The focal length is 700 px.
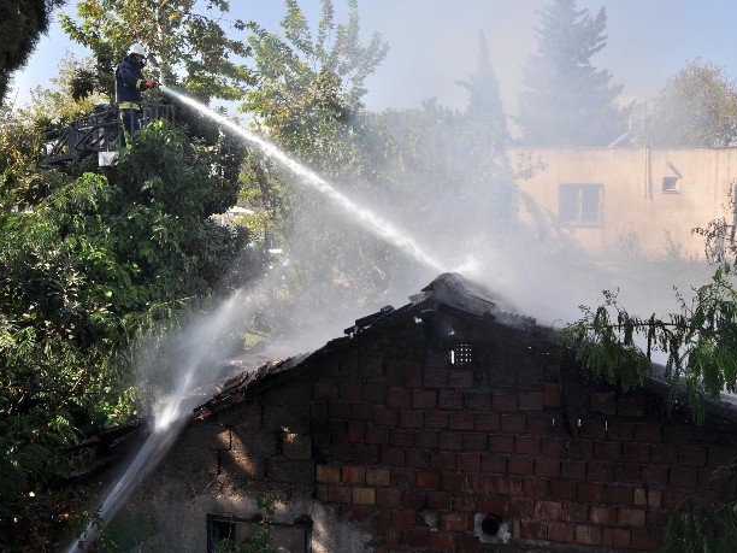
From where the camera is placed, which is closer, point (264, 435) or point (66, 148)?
point (264, 435)

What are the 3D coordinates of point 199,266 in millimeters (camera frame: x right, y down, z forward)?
(-3303, -188, 13715)

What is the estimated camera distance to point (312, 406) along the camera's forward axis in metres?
4.91

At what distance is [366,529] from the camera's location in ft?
16.0

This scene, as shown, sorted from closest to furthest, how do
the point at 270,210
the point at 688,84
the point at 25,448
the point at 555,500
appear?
the point at 555,500
the point at 25,448
the point at 270,210
the point at 688,84

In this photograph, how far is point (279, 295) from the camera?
21357 mm

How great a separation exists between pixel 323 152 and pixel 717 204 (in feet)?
47.0

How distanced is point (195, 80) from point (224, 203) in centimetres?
627

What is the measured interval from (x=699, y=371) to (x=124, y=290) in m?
8.50

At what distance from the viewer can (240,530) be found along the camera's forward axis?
5.15 meters

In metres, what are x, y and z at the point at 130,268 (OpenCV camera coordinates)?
(-3.77, -0.13, 11.14)

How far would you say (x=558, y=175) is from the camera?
25321 millimetres

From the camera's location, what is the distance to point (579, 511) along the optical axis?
4.57m

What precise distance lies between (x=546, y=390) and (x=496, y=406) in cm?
34

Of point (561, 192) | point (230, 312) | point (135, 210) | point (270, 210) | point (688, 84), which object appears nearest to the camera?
point (135, 210)

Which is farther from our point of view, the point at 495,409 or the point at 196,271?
the point at 196,271

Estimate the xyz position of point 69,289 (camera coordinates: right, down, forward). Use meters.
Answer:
(-4.00, 0.18, 9.41)

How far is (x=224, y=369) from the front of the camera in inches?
337

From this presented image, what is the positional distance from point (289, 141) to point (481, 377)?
1715cm

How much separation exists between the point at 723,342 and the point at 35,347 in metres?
7.30

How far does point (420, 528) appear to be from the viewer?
4778 mm

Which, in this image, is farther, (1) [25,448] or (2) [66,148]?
(2) [66,148]

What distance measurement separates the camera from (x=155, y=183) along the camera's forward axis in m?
12.0
